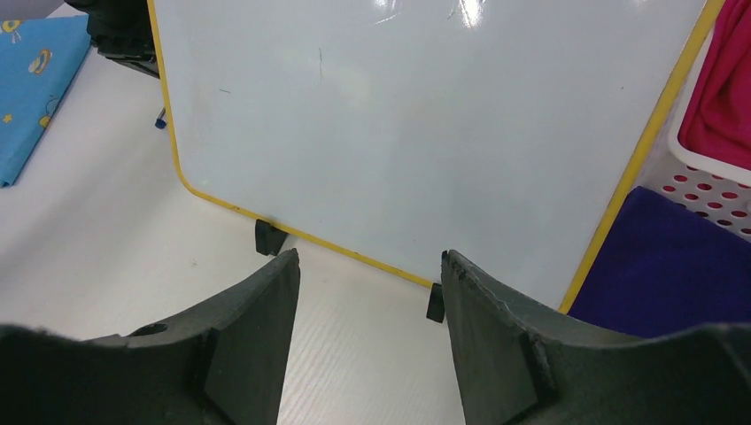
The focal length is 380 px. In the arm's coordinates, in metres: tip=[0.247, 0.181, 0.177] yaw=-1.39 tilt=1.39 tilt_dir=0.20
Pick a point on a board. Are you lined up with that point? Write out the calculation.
Board: at (418, 127)
Where the gripper would land, going straight down: (401, 339)
Offset right in the image ≈ 0.024 m
Offset up in the image ≈ 0.102 m
Image right, in the arm's axes = (cos(yaw), sin(yaw)) = (cos(-1.39), sin(-1.39)) = (0.180, -0.984)
Image up, in the arm's axes = (-sin(yaw), cos(yaw)) = (0.984, 0.180)
Move = offset right × image right + offset up × image up = 0.024 × (0.180, -0.984) + 0.102 × (0.984, 0.180) = (0.105, -0.005) m
New position = tip + move = (0.247, 0.181) + (0.105, -0.005) = (0.352, 0.176) m
Distance to move = √(0.105² + (-0.005)²) = 0.105 m
Lined up (within 0.02 m)? 0.105 ≥ 0.02, so no
